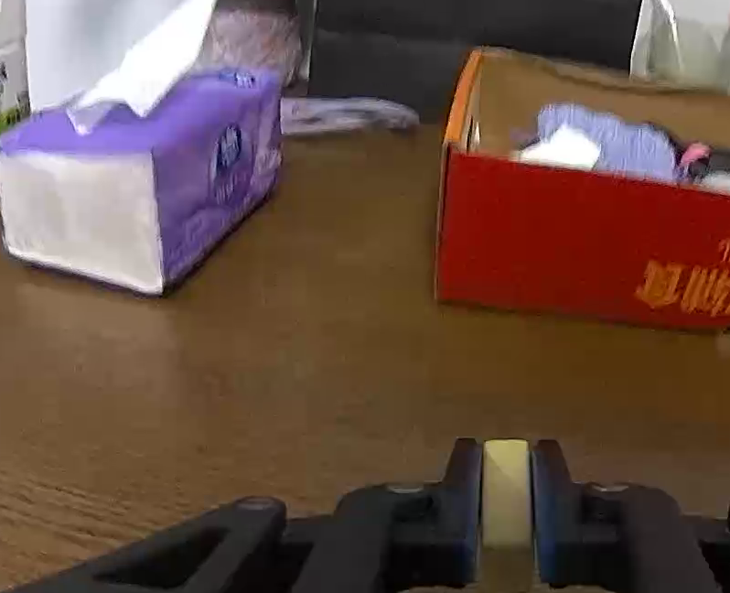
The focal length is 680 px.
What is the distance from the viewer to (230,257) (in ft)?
1.068

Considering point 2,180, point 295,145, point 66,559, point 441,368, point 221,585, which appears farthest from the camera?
point 295,145

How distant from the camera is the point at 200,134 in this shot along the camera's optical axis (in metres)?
0.292

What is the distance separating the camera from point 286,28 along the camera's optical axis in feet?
1.852

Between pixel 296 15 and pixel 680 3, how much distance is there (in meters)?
0.349

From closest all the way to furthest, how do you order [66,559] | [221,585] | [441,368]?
[221,585]
[66,559]
[441,368]

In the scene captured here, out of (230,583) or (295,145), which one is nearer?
(230,583)

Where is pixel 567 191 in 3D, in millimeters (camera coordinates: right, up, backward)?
(77, 41, -253)

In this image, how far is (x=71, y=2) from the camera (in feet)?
2.276

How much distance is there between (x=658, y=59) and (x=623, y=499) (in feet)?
1.805

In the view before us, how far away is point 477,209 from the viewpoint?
0.265m

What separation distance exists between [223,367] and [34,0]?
27.10 inches

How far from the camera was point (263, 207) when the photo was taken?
0.375 m

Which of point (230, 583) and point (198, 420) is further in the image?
point (198, 420)

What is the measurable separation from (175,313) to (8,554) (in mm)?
131

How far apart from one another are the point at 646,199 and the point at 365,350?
0.409 ft

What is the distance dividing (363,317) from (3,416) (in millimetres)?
151

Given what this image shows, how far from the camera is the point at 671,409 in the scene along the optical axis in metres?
0.234

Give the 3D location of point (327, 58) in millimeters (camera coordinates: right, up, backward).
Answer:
(-35, 188, -523)

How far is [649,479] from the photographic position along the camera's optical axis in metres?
0.205

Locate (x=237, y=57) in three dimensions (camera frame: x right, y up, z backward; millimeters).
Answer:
(-117, 204, -563)

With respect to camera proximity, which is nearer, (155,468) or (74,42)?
(155,468)

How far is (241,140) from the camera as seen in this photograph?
333 mm
